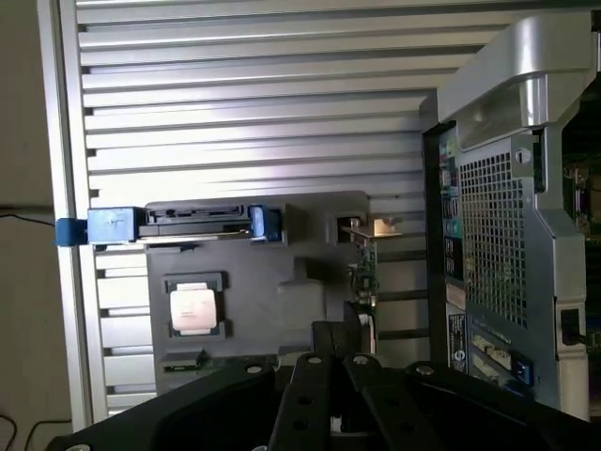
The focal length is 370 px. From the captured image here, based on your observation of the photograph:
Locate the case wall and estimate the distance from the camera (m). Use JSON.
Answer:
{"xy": [512, 226], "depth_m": 0.233}

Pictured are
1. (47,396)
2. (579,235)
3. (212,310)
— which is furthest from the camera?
(47,396)

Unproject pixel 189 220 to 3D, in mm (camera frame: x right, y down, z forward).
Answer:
(-62, -5, 208)

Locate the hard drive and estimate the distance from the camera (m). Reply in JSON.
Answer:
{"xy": [192, 223], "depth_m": 0.208}

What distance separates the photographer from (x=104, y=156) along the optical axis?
0.360 meters

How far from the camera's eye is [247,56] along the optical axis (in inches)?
13.99

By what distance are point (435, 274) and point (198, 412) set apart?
0.305 metres

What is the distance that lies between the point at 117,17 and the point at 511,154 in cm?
36.8

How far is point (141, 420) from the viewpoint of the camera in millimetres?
79

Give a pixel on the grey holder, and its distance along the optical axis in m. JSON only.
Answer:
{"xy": [283, 272], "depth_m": 0.356}

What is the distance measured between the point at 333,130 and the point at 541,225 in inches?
8.20

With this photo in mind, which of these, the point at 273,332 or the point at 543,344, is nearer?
the point at 543,344

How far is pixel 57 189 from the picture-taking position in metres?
0.357

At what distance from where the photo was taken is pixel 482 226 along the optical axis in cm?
27.3

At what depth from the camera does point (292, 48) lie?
1.165ft

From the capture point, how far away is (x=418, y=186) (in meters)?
0.363

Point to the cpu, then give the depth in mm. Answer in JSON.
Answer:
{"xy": [195, 308], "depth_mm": 343}

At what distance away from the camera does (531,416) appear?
0.084m

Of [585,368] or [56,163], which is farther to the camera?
[56,163]

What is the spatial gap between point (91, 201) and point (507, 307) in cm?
37.2

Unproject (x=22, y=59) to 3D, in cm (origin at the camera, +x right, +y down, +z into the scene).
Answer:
(-88.5, -54.1, 116.4)
